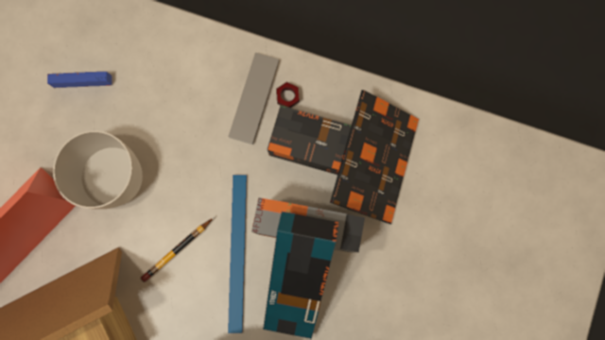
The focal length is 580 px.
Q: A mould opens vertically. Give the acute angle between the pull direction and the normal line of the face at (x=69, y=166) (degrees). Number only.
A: 85
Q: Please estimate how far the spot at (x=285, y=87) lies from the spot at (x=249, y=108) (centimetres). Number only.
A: 5
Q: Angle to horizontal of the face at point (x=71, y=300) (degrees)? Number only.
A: 62
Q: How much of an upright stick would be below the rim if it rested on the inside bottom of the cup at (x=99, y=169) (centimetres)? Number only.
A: 6
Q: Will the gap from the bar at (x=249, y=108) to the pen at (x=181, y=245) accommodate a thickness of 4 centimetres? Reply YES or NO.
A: YES
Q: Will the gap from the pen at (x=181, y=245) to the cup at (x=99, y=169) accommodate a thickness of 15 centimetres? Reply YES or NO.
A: NO
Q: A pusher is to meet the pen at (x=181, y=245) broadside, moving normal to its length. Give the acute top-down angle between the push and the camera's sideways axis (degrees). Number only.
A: 47
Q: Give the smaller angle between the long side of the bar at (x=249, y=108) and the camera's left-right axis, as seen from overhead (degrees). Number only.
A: 73
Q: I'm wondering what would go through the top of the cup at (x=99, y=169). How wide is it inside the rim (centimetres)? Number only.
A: 8
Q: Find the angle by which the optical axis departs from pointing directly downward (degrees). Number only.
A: 8
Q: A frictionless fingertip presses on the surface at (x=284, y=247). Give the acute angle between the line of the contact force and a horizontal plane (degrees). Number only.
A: 41
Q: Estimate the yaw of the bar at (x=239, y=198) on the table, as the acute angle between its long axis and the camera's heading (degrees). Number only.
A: 1
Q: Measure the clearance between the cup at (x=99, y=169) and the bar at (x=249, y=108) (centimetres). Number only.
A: 10
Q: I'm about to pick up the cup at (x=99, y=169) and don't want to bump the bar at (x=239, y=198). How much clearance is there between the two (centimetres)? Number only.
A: 10
